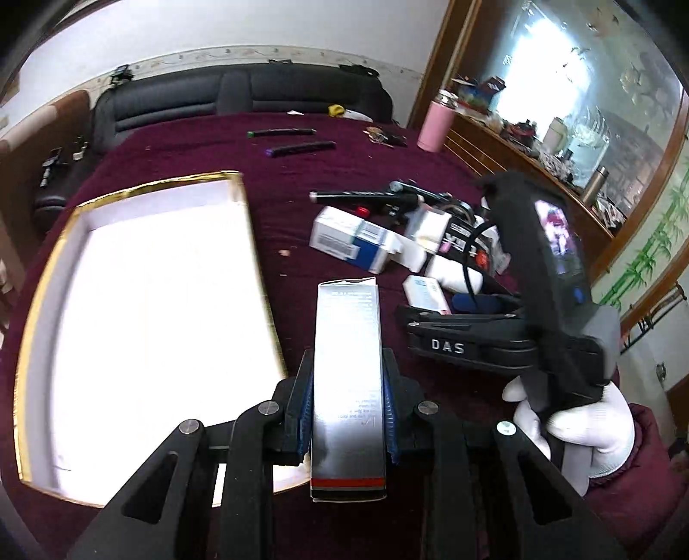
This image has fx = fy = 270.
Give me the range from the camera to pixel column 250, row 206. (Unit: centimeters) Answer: 30.8 cm.
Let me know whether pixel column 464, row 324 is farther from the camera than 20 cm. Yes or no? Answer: No.
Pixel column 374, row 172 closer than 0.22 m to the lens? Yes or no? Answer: No.
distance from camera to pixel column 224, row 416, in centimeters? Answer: 15.7 cm.
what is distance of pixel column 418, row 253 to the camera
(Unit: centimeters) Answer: 27.9 cm.
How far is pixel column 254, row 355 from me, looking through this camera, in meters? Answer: 0.193 m.
